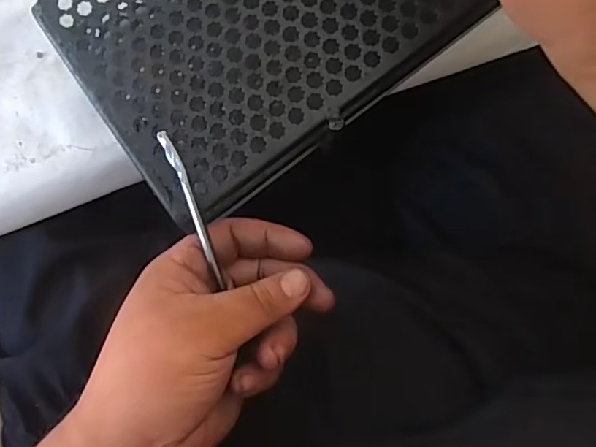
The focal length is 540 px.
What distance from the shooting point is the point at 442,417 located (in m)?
0.258

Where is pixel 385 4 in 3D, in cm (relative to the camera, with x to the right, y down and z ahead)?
(4.3, -11.2, 27.2)

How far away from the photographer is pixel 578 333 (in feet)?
1.043

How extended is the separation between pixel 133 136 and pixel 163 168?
2.3 cm

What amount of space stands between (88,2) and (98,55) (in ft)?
0.099

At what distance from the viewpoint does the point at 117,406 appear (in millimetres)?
230

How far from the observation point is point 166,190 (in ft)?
0.871

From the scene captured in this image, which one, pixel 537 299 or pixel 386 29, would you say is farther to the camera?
pixel 537 299

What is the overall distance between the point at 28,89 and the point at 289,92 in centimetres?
21.9

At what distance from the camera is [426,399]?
0.274 m

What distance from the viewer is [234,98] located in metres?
0.269

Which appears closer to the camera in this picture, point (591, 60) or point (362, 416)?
point (591, 60)

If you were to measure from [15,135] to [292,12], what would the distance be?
22.9 cm

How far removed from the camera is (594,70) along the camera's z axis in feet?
0.766

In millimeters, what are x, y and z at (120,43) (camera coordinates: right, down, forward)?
(-94, -95, 268)

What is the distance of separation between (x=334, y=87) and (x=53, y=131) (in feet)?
0.712

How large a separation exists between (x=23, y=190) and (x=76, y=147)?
0.170 feet

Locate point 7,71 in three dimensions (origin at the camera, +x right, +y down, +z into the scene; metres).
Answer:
(-0.214, -0.112, 0.366)

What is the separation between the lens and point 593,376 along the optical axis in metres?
0.253

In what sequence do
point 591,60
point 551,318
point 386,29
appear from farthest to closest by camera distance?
point 551,318 > point 386,29 > point 591,60

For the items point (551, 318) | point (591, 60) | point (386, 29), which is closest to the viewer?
point (591, 60)

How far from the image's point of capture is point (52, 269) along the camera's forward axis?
402 mm
